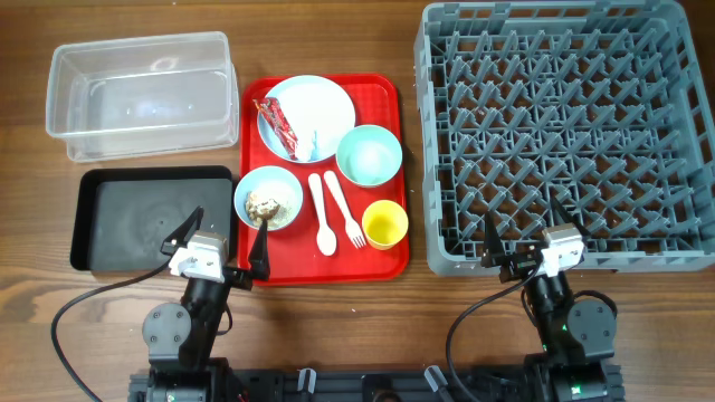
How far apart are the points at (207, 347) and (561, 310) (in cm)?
44.8
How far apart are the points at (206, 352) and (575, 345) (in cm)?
45.8
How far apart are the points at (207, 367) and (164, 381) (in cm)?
5.3
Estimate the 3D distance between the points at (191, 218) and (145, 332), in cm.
19.0
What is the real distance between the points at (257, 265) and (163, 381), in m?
0.183
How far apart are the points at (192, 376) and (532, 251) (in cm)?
47.0
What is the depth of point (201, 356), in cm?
65.4
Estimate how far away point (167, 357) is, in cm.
57.4
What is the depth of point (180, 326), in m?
0.588
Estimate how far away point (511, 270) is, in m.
0.679
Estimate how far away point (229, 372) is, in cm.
71.2
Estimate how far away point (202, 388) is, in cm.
62.7
